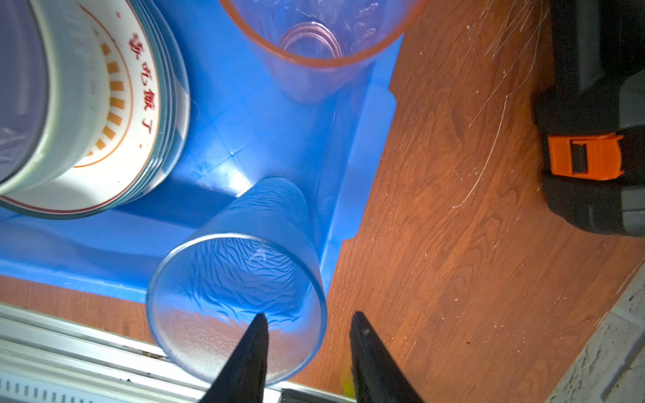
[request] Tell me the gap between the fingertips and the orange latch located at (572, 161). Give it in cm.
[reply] approx 27.1 cm
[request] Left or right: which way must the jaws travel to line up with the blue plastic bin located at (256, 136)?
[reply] left
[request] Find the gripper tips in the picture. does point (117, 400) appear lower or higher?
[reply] Point (117, 400) is lower in the picture.
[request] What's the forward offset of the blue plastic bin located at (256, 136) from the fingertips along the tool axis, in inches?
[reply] Close to 6.4 in.
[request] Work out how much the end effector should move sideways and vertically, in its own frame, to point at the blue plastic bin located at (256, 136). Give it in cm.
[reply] You'd move 4.9 cm to the left and 3.6 cm up.
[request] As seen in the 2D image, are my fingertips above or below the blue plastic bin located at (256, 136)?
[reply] In the 2D image, the fingertips are below the blue plastic bin located at (256, 136).
